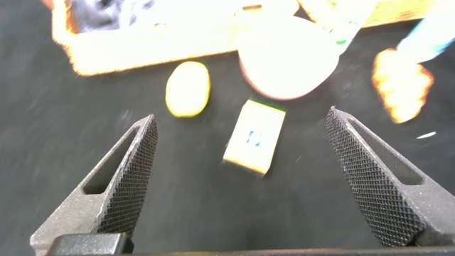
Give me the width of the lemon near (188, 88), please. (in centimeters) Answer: 6.4
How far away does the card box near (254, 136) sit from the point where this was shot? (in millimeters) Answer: 317
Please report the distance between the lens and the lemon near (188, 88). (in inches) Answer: 13.1
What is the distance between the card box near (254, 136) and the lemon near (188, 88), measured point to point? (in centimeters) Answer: 11.7
